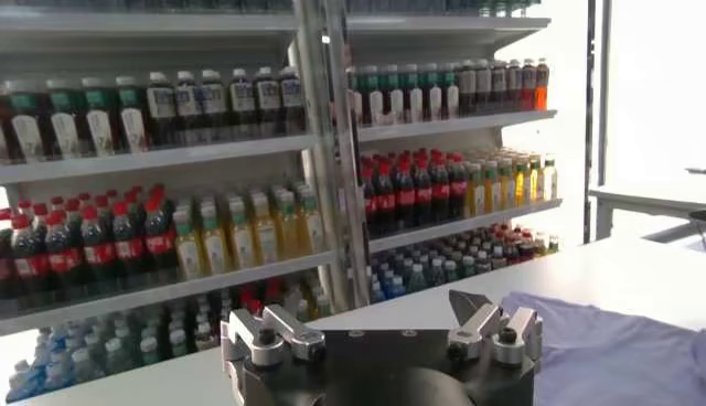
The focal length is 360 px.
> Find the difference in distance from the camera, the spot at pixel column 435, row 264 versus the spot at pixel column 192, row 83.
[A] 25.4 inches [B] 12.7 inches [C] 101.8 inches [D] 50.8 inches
B
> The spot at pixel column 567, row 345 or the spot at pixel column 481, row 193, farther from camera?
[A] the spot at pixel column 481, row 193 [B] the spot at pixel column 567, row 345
A
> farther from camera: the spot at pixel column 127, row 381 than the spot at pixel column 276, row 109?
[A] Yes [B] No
B
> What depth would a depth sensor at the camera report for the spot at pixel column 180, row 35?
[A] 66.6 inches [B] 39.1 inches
B
